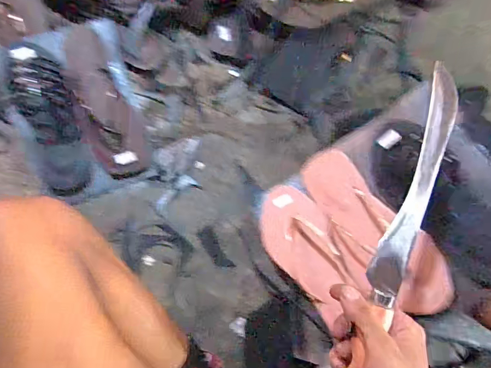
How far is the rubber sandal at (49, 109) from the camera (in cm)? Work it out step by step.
Edge pixels: (22, 41), (73, 195)
True span ≈ 23.3 cm
Span in the image = sqrt((73 - 22)^2 + (195 - 41)^2) = 162 px
Focal length ≈ 390 px
Depth = focal length * true span / span in the image = 390 * 23.3 / 162 = 56.1 cm
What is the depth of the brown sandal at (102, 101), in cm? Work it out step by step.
Edge pixels: (66, 34), (138, 174)
True span ≈ 24.0 cm
Span in the image = sqrt((138 - 66)^2 + (174 - 34)^2) = 157 px
Depth = focal length * true span / span in the image = 390 * 24.0 / 157 = 59.6 cm
